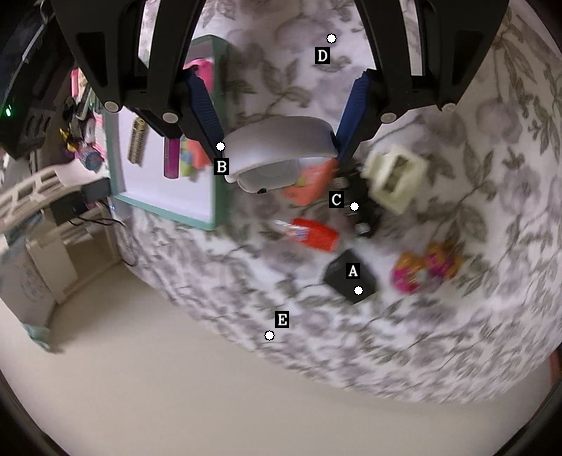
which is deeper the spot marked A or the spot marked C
spot marked A
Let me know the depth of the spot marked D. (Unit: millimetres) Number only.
149
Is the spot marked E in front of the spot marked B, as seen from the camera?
no
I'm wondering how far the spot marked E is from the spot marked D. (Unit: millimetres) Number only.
437
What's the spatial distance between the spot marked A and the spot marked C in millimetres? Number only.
96
